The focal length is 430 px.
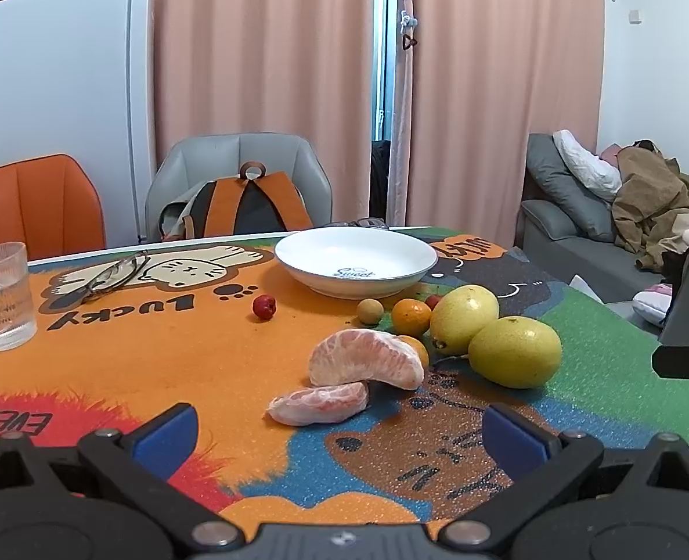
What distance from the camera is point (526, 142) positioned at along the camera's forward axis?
6.964 ft

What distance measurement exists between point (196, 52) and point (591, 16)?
2224mm

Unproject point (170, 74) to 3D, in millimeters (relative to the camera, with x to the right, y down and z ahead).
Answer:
(-669, -807, 1449)

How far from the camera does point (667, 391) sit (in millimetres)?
325

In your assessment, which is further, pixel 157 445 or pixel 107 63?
pixel 107 63

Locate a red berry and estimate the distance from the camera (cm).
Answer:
[264, 305], 43.5 cm

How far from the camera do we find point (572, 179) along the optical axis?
2.06 meters

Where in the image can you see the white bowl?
(407, 270)

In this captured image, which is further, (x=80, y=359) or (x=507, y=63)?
(x=507, y=63)

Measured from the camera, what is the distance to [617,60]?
213.6 cm

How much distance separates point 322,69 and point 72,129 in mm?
1023

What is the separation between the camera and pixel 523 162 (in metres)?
2.15

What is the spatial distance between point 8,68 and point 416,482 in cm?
141.3

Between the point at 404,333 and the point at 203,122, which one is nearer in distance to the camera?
the point at 404,333

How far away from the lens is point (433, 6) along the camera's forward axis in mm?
1629

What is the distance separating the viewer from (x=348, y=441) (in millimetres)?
281

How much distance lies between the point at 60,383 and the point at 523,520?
0.38 m

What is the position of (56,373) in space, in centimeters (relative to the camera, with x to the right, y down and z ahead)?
(-26.5, 8.2, 32.5)

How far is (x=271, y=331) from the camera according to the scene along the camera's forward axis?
41.7 cm
